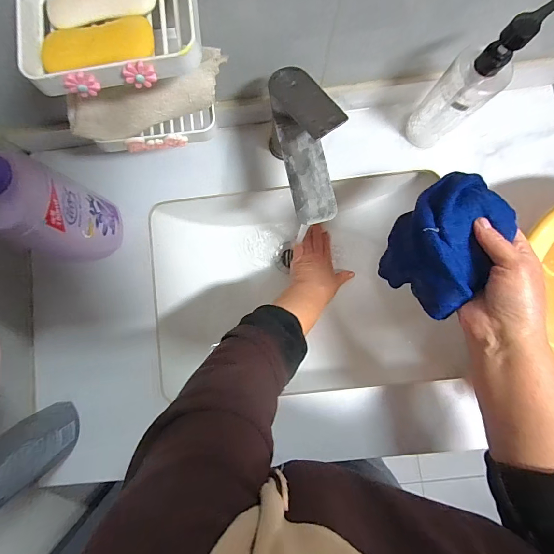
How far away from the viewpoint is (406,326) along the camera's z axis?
554 mm

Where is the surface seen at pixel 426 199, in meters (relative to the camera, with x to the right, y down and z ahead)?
(0.155, -0.084, 0.352)

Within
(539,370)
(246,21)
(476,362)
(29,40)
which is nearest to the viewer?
(29,40)

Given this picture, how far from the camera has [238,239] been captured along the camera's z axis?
0.608 metres

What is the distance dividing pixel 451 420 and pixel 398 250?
0.813 ft

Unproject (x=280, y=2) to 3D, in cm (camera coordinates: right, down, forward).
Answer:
(0.4, -34.1, 37.9)

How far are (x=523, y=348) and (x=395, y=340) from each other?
256 millimetres

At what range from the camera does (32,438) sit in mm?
367

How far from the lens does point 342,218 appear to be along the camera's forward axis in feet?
1.963

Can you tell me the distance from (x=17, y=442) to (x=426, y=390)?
0.498 meters

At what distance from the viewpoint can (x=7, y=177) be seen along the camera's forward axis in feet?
0.869

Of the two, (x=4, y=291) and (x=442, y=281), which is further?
(x=4, y=291)

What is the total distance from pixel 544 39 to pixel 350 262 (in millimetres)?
1085

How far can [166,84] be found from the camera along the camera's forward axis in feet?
0.944

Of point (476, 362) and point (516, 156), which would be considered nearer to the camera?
point (476, 362)

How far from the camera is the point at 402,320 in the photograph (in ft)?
1.833

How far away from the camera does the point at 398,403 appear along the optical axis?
47.6 centimetres

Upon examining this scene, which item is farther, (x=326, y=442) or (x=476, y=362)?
(x=326, y=442)

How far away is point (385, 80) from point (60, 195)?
1.443 feet

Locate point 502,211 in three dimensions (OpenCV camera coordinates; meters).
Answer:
(0.218, -0.066, 0.332)

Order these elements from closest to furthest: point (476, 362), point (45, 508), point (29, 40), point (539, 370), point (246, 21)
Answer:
point (29, 40) → point (539, 370) → point (476, 362) → point (246, 21) → point (45, 508)

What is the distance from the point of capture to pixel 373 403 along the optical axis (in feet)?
1.576

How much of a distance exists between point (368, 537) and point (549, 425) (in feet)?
0.589
